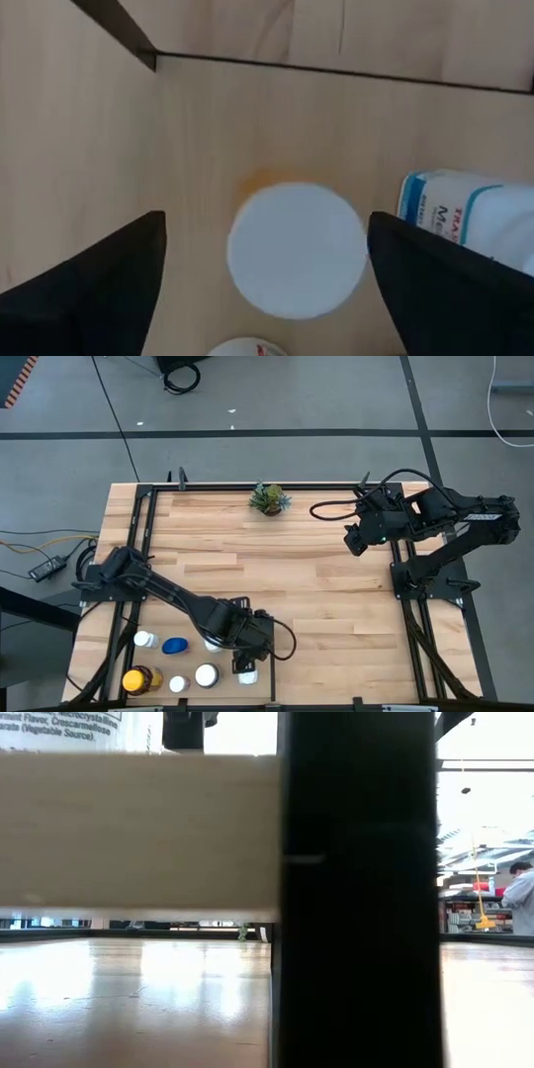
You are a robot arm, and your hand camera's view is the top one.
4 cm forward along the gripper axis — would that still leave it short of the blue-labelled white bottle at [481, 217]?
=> No.
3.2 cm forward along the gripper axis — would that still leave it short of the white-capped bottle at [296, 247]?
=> No.
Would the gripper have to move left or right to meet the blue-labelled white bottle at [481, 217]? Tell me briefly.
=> Easy: right.
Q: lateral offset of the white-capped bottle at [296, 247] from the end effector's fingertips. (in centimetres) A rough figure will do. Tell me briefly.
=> My estimate is 1 cm right.
